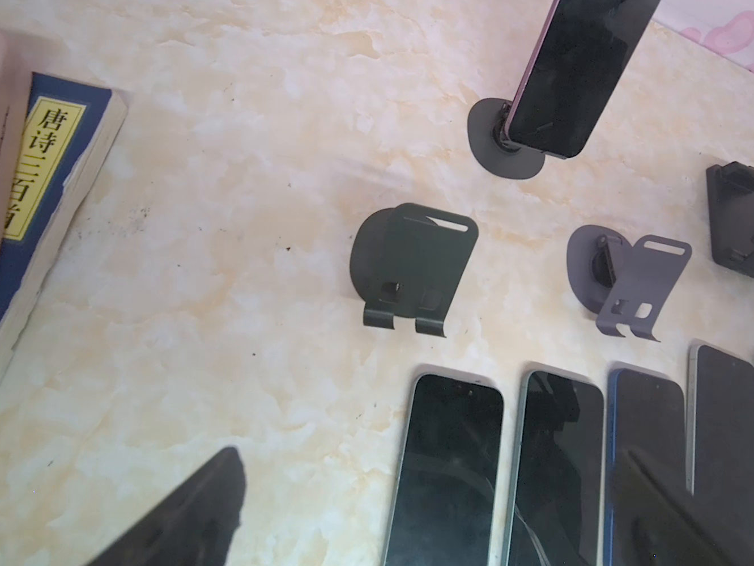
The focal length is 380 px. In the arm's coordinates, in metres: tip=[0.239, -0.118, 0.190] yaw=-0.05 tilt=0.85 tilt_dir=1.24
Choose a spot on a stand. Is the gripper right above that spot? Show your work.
Stand: pixel (412, 243)
Where the gripper would land: (340, 426)
Offset right in the image ≈ 0.028 m
Offset up in the image ≈ 0.102 m
Image right, in the arm's axes = (cos(yaw), sin(yaw)) = (cos(-0.05), sin(-0.05)) = (0.999, -0.050)
Image up, in the arm's axes = (-sin(yaw), cos(yaw)) = (0.050, 0.999)
Move = offset right · image right + offset up · image up = 0.028 · (0.999, -0.050) + 0.102 · (0.050, 0.999) = (0.033, 0.100) m
Goal = tip + move = (0.239, -0.118) + (0.033, 0.100) = (0.272, -0.018) m
Distance to move = √(0.033² + 0.100²) = 0.105 m
Lined up (within 0.02 m)? 0.105 ≥ 0.02, so no
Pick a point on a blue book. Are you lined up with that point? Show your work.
Blue book: pixel (84, 122)
Where the gripper would land: (340, 426)
Offset right in the image ≈ -0.181 m
Offset up in the image ≈ 0.178 m
Image right, in the arm's axes = (cos(yaw), sin(yaw)) = (cos(-0.05), sin(-0.05)) = (0.999, -0.050)
Image up, in the arm's axes = (-sin(yaw), cos(yaw)) = (0.050, 0.999)
Move = offset right · image right + offset up · image up = -0.181 · (0.999, -0.050) + 0.178 · (0.050, 0.999) = (-0.172, 0.187) m
Goal = tip + move = (0.239, -0.118) + (-0.172, 0.187) = (0.067, 0.069) m
Distance to move = √((-0.172)² + 0.187²) = 0.254 m
Lined up (within 0.02 m)? 0.254 ≥ 0.02, so no
